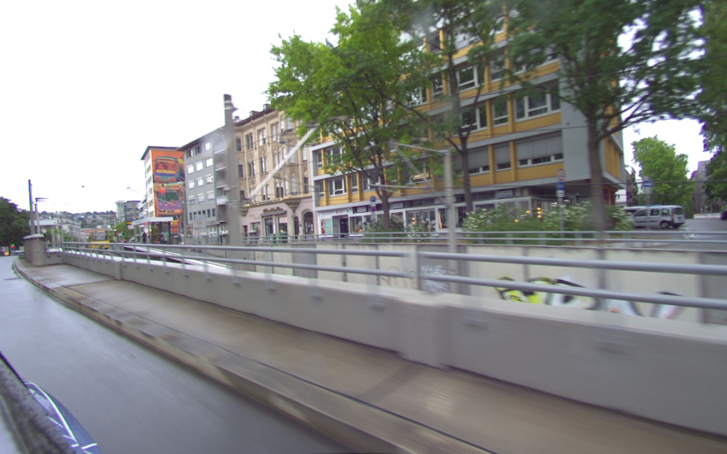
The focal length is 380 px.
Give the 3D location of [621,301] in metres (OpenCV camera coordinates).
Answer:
(6.66, 1.87, 9.57)

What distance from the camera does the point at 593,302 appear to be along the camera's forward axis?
9978mm

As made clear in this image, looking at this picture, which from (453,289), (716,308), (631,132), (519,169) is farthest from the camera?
(519,169)

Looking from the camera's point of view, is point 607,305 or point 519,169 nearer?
point 607,305

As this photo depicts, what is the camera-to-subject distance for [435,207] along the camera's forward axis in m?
32.3

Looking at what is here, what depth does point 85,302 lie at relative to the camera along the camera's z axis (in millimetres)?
7469

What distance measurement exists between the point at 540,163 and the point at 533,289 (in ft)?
79.0

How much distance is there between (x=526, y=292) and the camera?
11.2m

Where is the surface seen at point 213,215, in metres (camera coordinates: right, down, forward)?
(-23.73, -1.72, 62.19)

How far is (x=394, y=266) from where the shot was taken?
1461 centimetres

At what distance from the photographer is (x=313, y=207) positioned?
4273 cm

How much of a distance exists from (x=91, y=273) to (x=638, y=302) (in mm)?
16503

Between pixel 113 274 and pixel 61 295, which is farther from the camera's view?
pixel 113 274

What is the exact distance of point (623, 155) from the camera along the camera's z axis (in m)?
36.7

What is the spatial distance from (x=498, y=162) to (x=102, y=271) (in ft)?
83.5

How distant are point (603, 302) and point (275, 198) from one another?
4326 cm

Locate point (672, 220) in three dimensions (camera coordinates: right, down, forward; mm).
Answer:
(24606, -441, 29518)

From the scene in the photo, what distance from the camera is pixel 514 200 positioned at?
27.6 meters

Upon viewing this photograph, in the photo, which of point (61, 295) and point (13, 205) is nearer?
point (61, 295)

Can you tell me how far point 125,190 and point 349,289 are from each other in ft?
84.3

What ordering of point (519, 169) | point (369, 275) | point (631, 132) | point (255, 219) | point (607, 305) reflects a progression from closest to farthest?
point (607, 305), point (369, 275), point (631, 132), point (519, 169), point (255, 219)

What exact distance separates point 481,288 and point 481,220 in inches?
395

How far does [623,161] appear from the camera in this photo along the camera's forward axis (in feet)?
120
